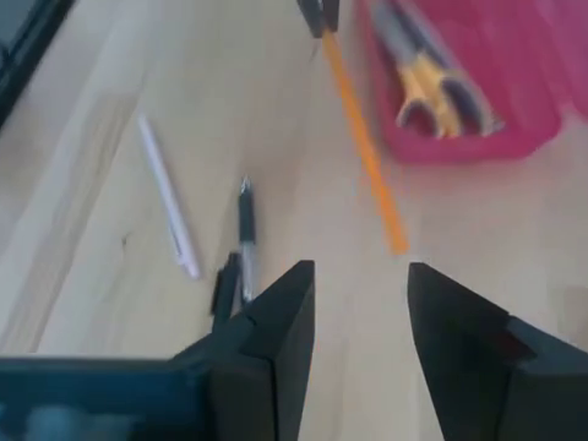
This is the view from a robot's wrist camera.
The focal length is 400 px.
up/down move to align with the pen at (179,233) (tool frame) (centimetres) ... down by 4.7
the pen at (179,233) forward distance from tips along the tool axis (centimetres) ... 15.0
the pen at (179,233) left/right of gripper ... left
